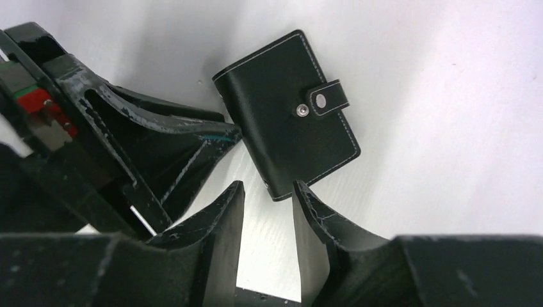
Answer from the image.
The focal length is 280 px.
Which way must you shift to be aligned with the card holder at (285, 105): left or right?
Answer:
right
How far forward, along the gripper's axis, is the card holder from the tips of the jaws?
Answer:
roughly 0.071 meters
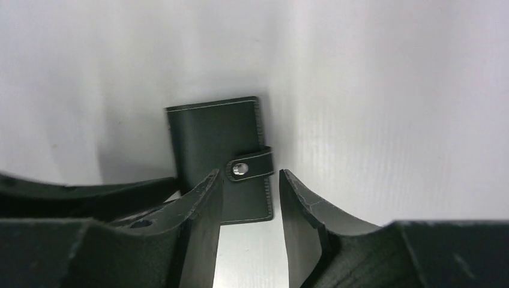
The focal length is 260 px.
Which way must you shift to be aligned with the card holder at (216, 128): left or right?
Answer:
left
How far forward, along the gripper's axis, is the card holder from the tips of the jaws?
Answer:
roughly 0.062 meters
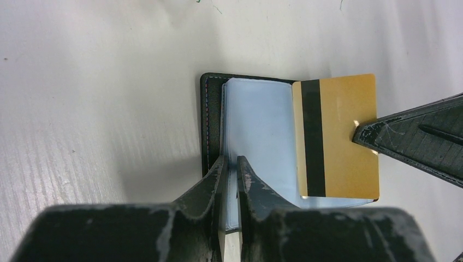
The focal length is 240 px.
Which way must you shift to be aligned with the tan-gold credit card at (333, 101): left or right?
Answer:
right
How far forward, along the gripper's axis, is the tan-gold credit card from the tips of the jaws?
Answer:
roughly 0.036 meters
